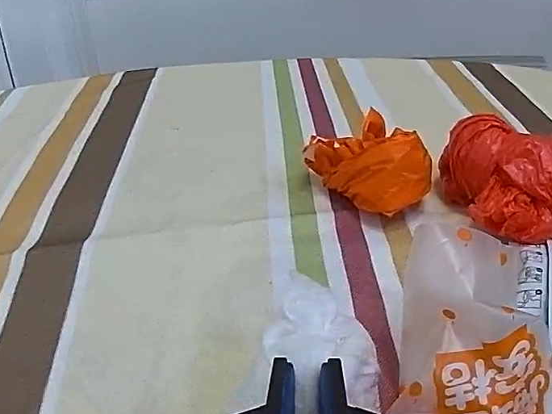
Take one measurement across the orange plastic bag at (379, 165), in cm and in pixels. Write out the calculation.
Real size ≈ 4.8 cm
Edge pixels: (339, 138), (424, 195)
Size in the image = √((424 − 339)² + (195 − 138)²) = 102 px
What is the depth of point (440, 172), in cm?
24.5
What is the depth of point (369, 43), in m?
0.54
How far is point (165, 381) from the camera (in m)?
0.16
